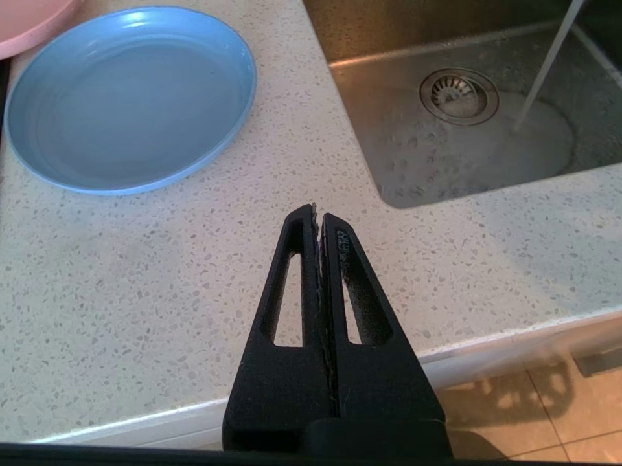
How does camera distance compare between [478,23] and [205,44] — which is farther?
[478,23]

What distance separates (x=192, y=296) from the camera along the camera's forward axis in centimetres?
27.2

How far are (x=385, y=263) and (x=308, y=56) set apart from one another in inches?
8.18

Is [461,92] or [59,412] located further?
[461,92]

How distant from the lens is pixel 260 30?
0.396 metres

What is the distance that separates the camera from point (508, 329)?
0.267 metres

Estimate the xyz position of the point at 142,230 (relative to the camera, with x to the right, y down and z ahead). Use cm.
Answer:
(-12.2, -0.2, 29.5)

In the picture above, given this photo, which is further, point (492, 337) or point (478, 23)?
point (478, 23)

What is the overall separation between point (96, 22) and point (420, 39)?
1.601 feet

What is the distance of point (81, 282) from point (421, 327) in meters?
0.226

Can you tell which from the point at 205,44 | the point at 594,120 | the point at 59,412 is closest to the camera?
the point at 59,412

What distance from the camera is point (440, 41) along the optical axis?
2.260 feet

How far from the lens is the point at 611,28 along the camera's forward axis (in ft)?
2.208

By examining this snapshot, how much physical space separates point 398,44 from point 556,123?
0.256 metres

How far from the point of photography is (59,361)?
0.250 m

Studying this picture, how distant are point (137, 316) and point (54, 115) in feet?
0.688

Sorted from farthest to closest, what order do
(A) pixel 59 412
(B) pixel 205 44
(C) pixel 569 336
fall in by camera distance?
(B) pixel 205 44 > (C) pixel 569 336 > (A) pixel 59 412

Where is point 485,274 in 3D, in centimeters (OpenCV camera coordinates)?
(11.2, 2.7, 28.2)

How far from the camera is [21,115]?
1.093ft

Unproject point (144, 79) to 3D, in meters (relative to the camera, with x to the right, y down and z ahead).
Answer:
(-0.153, -0.140, 0.374)

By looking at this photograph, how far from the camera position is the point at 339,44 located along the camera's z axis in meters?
0.645

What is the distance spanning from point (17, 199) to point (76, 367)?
0.483 feet

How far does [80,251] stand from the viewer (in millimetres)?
285
